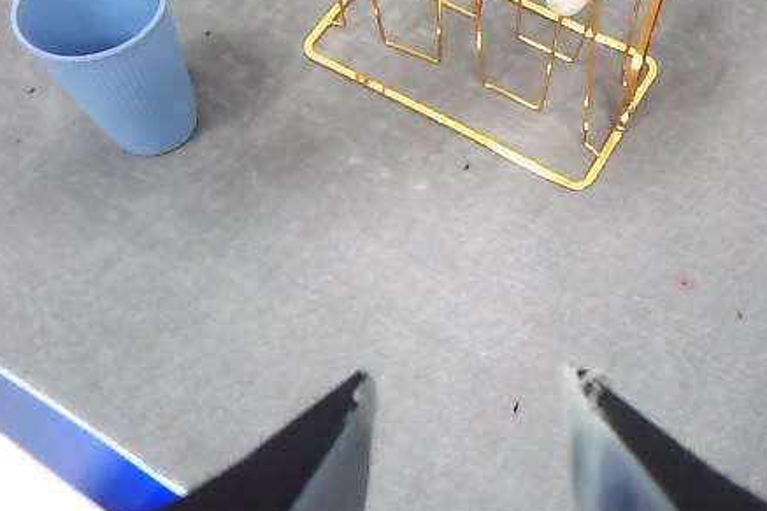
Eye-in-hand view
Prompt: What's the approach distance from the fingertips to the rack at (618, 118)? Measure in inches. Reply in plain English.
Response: The fingertips would draw even with the rack at (618, 118) after a forward move of 16 in.

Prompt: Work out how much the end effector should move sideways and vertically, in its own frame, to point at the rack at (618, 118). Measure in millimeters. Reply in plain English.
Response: The alignment correction needed for the rack at (618, 118) in the gripper frame is 93 mm to the right and 45 mm down.

